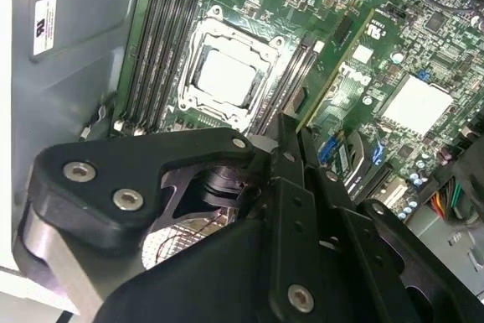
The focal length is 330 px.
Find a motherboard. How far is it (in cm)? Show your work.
Location: (223, 54)
Opposite edges: (136, 9), (480, 110)
Apparent size = sqrt((480 - 136)^2 + (110 - 9)^2) = 359 px
Real size ≈ 30.8 cm
Distance = focal length * real size / apparent size = 330 * 30.8 / 359 = 28.3 cm
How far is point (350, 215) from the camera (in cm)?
10.0
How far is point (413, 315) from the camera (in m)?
0.07
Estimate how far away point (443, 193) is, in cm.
31.0
